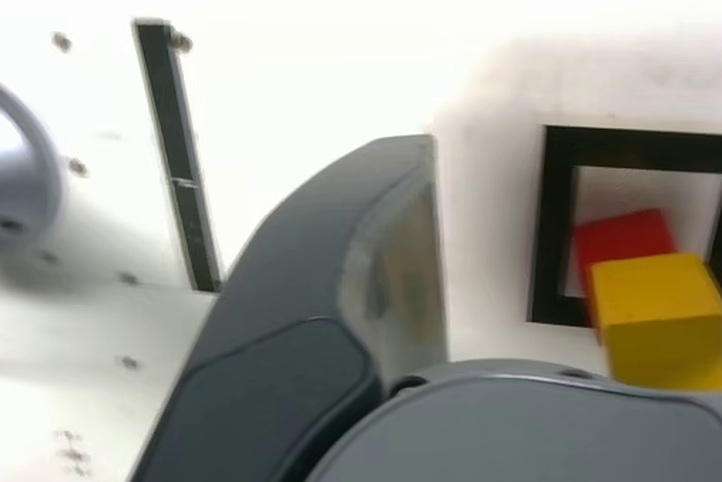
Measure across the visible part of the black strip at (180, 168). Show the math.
Physical span: about 14.7 cm
Opposite edges: (152, 22), (205, 290)
Span in the image = sqrt((205 - 152)^2 + (290 - 22)^2) = 273 px
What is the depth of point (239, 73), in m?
0.259
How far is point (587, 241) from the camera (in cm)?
24.8
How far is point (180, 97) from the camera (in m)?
0.268
